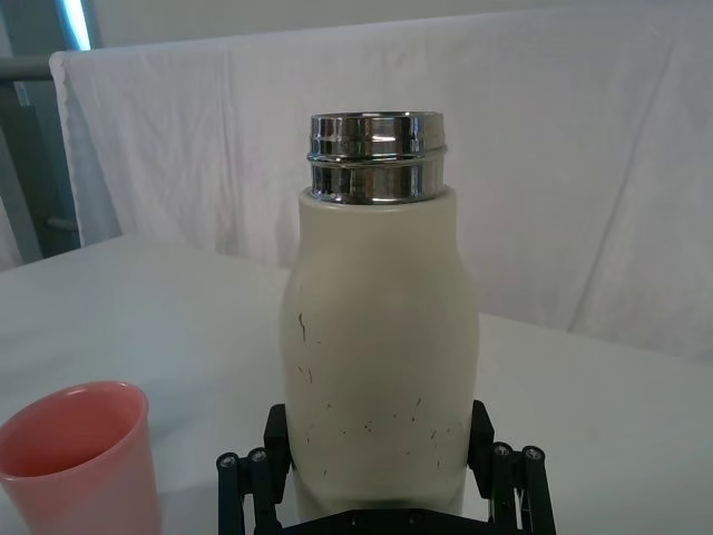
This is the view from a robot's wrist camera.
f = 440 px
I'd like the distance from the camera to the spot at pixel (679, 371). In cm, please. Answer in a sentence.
Seen from the camera, the spot at pixel (679, 371) lies at a depth of 38.3 cm.
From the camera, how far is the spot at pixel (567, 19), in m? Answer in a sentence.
From the viewpoint of this photo, the spot at pixel (567, 19) is 0.410 m away.
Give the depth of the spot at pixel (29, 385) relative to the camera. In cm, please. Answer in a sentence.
The spot at pixel (29, 385) lies at roughly 37.7 cm from the camera.
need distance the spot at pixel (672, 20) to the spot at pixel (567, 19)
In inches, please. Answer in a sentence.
The distance separating the spot at pixel (672, 20) and the spot at pixel (567, 19) is roughly 3.3 in.
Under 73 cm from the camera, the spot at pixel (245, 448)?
Yes.
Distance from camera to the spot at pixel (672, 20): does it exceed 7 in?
Yes.
